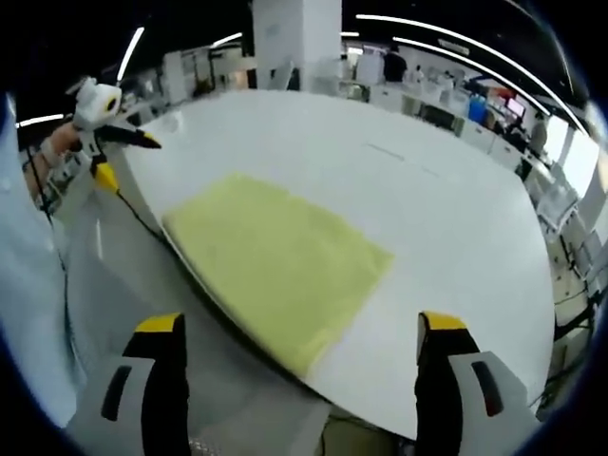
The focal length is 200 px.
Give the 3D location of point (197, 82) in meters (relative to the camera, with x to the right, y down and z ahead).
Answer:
(-3.058, -4.355, 4.207)

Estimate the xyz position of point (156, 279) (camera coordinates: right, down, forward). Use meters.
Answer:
(-0.233, 0.082, 0.258)

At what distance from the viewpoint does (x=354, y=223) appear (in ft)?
1.084

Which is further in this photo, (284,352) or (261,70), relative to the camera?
(261,70)

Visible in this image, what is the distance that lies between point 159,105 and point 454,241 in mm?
6447

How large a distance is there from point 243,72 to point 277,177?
554.3 centimetres

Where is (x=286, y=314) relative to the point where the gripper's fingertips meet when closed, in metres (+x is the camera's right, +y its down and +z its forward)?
(-0.028, 0.048, 0.100)

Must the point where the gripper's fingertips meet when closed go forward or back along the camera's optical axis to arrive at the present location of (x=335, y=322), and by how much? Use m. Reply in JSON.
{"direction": "forward", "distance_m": 0.090}

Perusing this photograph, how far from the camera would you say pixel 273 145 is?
21.42 inches

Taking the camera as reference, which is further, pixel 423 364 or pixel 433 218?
pixel 433 218

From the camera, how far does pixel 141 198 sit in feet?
1.340

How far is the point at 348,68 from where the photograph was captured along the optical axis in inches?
77.95

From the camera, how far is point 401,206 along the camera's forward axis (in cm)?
36.0

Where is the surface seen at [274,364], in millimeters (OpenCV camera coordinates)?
(-30, 152, 189)

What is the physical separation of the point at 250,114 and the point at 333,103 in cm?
46.8

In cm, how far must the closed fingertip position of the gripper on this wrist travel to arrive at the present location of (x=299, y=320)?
10.8

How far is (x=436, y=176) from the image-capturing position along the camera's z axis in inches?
17.62

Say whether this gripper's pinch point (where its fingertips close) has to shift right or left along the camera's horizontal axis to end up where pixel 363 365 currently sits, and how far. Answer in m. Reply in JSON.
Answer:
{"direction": "right", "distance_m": 0.060}

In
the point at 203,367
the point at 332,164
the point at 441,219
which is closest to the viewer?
the point at 203,367

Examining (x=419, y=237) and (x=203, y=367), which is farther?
(x=419, y=237)

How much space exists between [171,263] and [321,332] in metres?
0.255

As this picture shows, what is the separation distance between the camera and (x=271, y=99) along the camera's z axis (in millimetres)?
1060

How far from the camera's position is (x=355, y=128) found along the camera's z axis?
651 millimetres

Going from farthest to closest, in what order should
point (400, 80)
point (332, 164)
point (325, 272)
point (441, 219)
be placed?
point (400, 80)
point (332, 164)
point (441, 219)
point (325, 272)

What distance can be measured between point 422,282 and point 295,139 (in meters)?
0.518

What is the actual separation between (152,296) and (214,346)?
0.134m

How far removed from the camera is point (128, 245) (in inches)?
11.89
